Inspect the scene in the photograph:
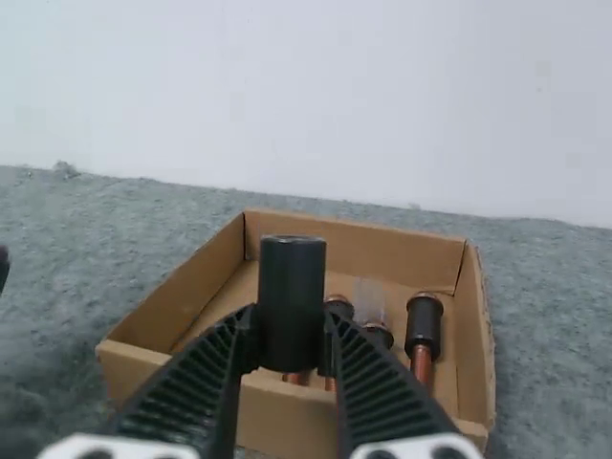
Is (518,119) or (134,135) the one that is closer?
(518,119)

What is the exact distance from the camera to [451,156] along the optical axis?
15.96 inches

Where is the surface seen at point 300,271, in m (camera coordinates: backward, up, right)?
(-0.115, -0.011, -0.004)

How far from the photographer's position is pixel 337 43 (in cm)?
38.8

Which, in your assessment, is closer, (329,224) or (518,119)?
(329,224)

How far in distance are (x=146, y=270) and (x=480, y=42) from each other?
0.32 metres

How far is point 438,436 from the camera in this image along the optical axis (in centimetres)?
7.5

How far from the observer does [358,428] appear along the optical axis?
0.08 metres

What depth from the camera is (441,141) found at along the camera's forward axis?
0.40 meters

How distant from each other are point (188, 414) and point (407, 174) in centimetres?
37.0

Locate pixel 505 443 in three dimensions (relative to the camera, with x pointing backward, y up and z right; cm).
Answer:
(-18.4, -9.1, 8.1)

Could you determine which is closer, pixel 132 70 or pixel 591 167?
pixel 591 167

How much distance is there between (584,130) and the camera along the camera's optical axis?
0.37 meters

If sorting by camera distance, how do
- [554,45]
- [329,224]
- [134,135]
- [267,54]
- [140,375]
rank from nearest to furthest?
[140,375], [329,224], [554,45], [267,54], [134,135]

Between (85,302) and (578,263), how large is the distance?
0.35 meters

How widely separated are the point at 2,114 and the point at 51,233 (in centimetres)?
24.7

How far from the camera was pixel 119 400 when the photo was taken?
0.19m

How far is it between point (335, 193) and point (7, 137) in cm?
40.3

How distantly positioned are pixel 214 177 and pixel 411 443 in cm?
42.9

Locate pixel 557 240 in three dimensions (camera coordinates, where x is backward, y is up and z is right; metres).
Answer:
(-0.369, -0.009, 0.206)

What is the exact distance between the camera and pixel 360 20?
0.38 meters

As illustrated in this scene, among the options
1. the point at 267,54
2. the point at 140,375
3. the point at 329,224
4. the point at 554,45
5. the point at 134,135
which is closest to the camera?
the point at 140,375

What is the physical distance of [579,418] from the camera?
0.647ft
